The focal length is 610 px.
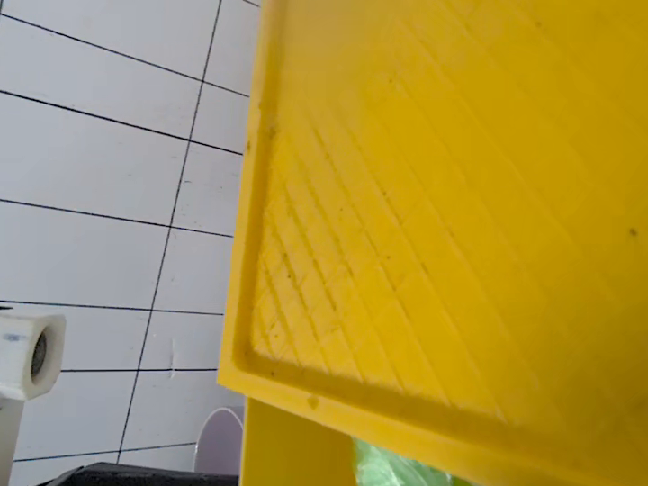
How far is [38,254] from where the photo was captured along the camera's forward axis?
0.569 m

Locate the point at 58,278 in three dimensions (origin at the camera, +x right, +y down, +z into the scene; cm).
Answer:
(-23.3, 3.0, 58.3)

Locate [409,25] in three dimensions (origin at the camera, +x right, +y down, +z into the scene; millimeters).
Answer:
(22, -50, 148)

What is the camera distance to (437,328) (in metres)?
0.127

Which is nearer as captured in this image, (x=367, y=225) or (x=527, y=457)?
(x=527, y=457)

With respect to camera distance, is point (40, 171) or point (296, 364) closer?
point (296, 364)

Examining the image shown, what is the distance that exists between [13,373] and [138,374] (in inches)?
16.01

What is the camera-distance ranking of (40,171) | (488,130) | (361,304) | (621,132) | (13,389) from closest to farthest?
1. (621,132)
2. (488,130)
3. (361,304)
4. (13,389)
5. (40,171)

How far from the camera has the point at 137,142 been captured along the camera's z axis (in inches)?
23.08

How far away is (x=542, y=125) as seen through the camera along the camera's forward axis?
11.1 centimetres

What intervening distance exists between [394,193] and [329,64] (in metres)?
0.050

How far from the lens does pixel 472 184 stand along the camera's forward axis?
12.4 centimetres

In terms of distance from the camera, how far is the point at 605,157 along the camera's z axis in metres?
0.099

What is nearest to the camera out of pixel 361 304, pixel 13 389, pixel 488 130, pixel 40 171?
pixel 488 130

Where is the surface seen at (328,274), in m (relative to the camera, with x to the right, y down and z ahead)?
(0.002, 0.008, 0.163)

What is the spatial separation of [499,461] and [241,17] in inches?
22.18

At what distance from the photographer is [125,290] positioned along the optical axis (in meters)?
0.616

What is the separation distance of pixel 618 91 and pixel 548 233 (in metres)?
0.026

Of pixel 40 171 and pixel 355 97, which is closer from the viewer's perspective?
pixel 355 97

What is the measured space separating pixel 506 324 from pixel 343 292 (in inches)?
2.10

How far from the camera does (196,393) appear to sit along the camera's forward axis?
2.255 feet

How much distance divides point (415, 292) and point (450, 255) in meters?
0.013

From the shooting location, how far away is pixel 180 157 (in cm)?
61.0
